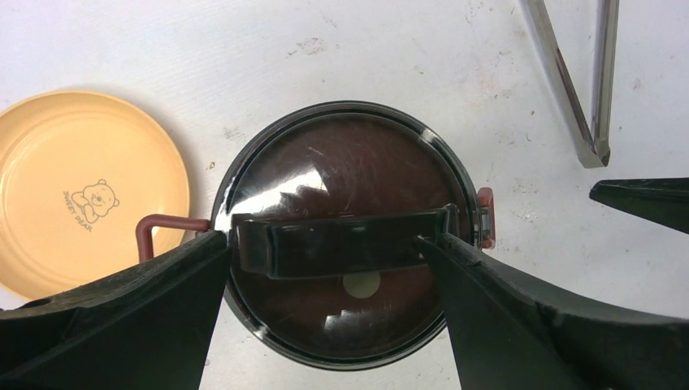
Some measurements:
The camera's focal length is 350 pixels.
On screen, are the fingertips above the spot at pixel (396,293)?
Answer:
Yes
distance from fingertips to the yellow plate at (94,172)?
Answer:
Approx. 30.5 cm
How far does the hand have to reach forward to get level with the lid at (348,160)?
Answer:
Approx. 4.7 cm
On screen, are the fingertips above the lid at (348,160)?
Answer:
No
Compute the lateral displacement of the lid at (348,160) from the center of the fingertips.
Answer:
0.7 cm right
